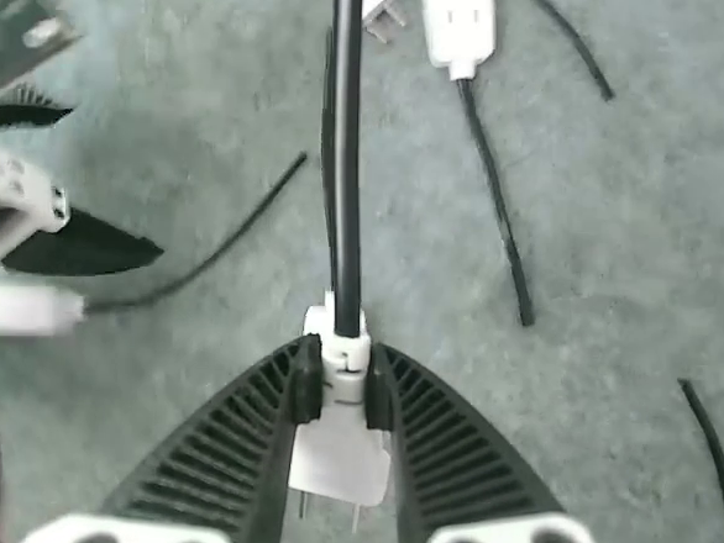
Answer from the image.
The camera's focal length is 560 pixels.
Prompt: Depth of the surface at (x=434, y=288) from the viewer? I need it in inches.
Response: Close to 10.9 in.

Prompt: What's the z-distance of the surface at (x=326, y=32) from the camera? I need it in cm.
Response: Close to 27.8 cm.

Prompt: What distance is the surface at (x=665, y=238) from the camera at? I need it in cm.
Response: That's 27.8 cm.

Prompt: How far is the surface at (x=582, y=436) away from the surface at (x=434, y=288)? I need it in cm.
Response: Best guess: 10.5 cm.

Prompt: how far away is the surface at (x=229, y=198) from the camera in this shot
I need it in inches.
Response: 10.9 in.

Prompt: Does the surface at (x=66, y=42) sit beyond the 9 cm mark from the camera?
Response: yes

